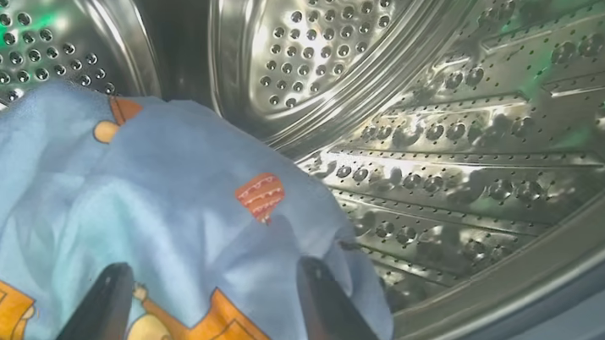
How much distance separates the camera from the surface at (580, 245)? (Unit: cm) ~13.7 cm.
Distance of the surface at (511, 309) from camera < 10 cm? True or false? False.
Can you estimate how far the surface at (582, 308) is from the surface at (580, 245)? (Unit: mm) ~20 mm.
